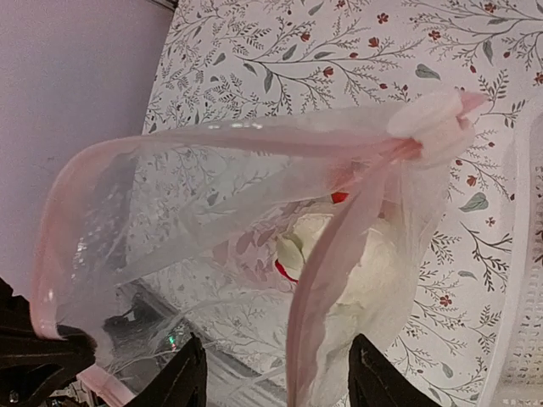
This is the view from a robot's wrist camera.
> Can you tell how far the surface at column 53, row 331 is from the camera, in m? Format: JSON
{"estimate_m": 0.081}
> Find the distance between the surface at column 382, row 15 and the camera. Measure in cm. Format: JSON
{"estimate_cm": 31.0}
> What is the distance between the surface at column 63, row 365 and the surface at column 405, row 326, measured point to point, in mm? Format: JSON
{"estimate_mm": 339}
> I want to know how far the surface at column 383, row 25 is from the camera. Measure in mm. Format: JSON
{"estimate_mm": 310}
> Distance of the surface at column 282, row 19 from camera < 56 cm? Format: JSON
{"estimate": true}
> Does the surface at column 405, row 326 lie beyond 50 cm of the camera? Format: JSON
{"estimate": false}
